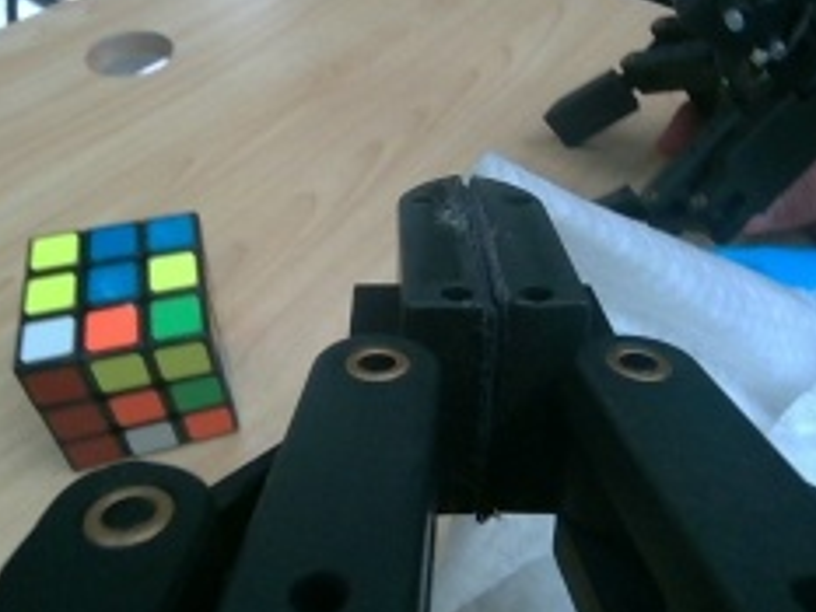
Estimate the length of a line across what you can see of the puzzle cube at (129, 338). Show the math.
Real size ≈ 5.4 cm
Edges: (17, 360), (209, 324)
Size in pixels = sqrt((209 - 17)^2 + (360 - 324)^2) = 195 px
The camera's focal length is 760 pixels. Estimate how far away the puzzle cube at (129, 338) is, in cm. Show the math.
Depth = focal length * real size / size in pixels = 760 * 5.4 / 195 = 21.0 cm
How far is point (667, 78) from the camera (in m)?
0.334
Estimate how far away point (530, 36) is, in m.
0.455
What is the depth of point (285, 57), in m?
0.436
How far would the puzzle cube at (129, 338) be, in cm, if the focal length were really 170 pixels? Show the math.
Depth = focal length * real size / size in pixels = 170 * 5.4 / 195 = 4.7 cm
